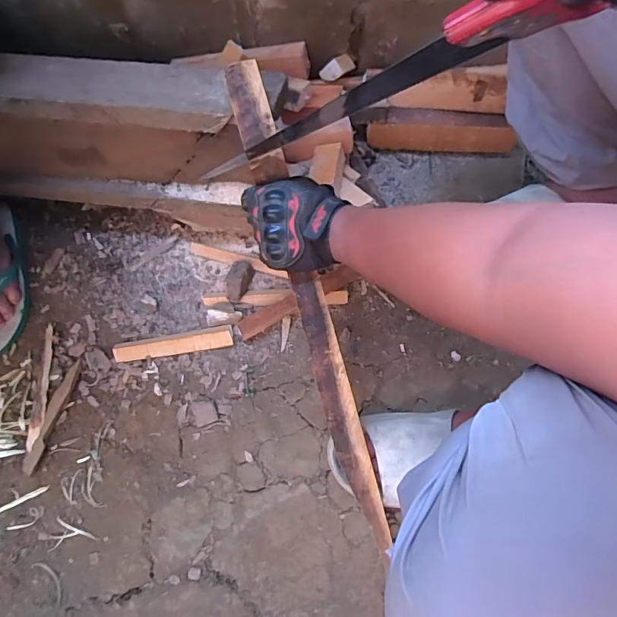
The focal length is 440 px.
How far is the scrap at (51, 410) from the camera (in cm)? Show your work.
Edge pixels: (79, 359), (24, 473)
Actual span ~ 18.2 cm
Span in pixels = sqrt((79 - 24)**2 + (473 - 359)**2) = 127 px
Depth = focal length * actual span / span in pixels = 440 * 18.2 / 127 = 63.1 cm
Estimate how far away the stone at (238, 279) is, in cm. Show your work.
Edge pixels: (246, 260), (229, 302)
Actual span ~ 6.9 cm
Span in pixels = sqrt((246 - 229)**2 + (302 - 260)**2) = 45 px
Depth = focal length * actual span / span in pixels = 440 * 6.9 / 45 = 67.5 cm
